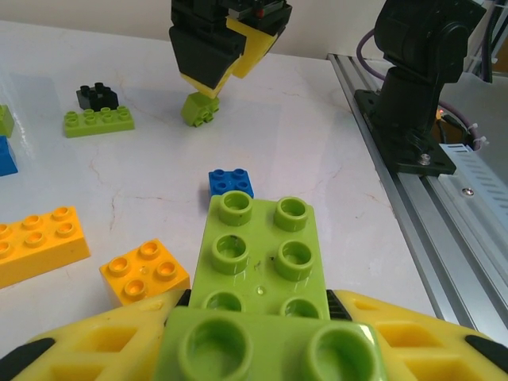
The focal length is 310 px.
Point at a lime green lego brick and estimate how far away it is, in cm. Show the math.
Position in the image: (262, 250)
Edge pixels: (201, 247), (321, 259)
Size in the image = sqrt((321 - 201)^2 + (259 - 247)^2) = 121 px
Physical size: about 3.2 cm
Distance = focal length * physical size / size in the image = 310 * 3.2 / 121 = 8.2 cm
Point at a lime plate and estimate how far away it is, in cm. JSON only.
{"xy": [99, 121], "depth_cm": 31.5}
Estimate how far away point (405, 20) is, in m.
0.30
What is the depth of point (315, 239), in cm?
8.6
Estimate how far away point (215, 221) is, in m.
0.09
